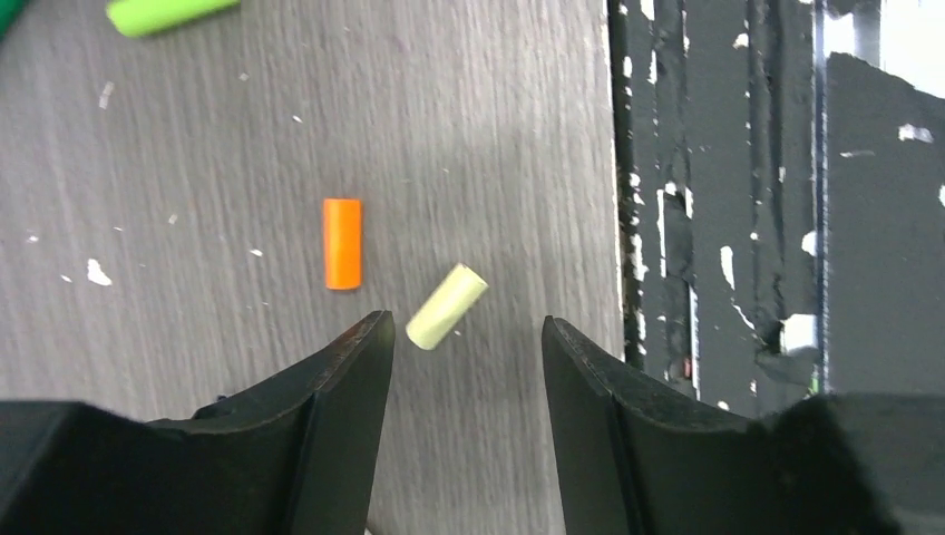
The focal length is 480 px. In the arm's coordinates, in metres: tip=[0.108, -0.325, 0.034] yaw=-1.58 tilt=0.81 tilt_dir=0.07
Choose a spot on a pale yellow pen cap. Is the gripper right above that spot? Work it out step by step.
Pale yellow pen cap: at (460, 289)
Spot straight below the gripper: (470, 317)
Offset right in the picture ≈ -0.002 m
Offset up in the picture ≈ 0.011 m
Picture right, in the arm's axes = (cos(yaw), sin(yaw)) = (cos(-1.58), sin(-1.58)) = (-0.009, -1.000)
Picture up, in the arm's axes = (-sin(yaw), cos(yaw)) = (1.000, -0.009)
Move = offset right × picture right + offset up × picture up = -0.002 × (-0.009, -1.000) + 0.011 × (1.000, -0.009) = (0.011, 0.002) m
Goal = tip + move = (0.108, -0.325) + (0.011, 0.002) = (0.119, -0.323) m
Distance to move = √(0.011² + 0.002²) = 0.011 m
Lined up (within 0.02 m)? 0.011 < 0.02, so yes
